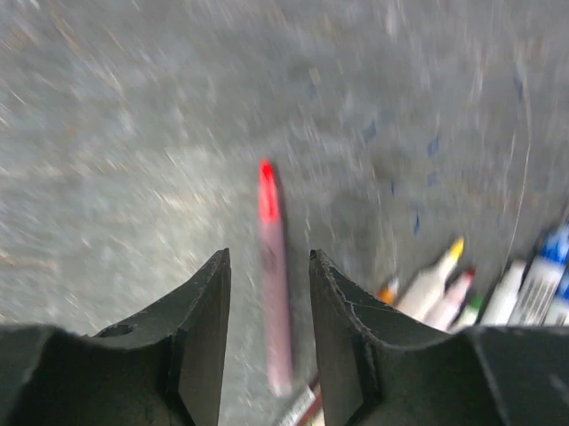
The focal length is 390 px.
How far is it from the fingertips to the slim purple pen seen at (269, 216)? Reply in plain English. The slim purple pen seen at (269, 216) lies roughly 3.1cm from the fingertips.
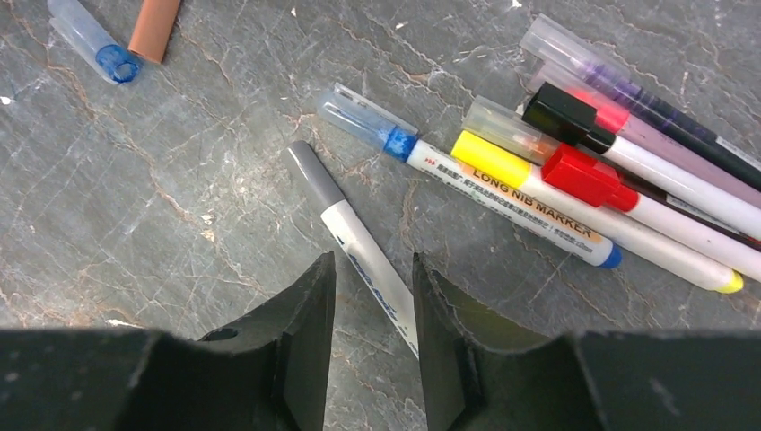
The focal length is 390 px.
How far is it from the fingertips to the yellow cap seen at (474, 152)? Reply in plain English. The yellow cap seen at (474, 152) lies roughly 5.7cm from the fingertips.
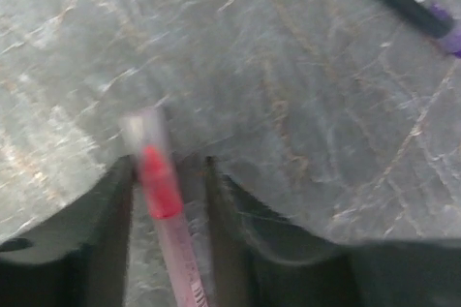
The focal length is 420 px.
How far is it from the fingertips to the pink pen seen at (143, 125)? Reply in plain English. The pink pen seen at (143, 125) lies roughly 1.7cm from the fingertips.
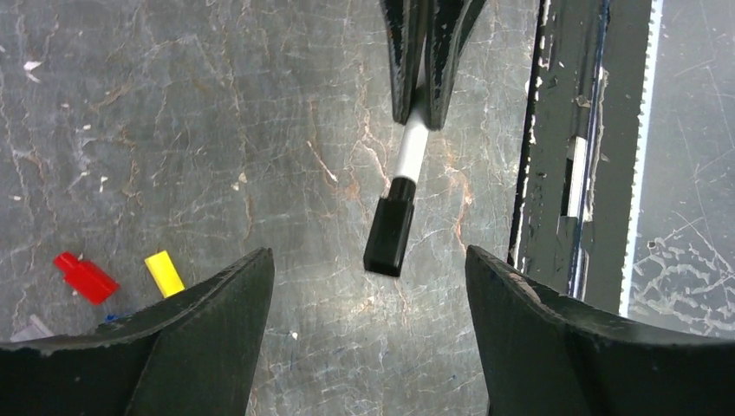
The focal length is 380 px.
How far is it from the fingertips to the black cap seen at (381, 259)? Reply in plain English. The black cap seen at (381, 259) lies roughly 3.6cm from the fingertips.
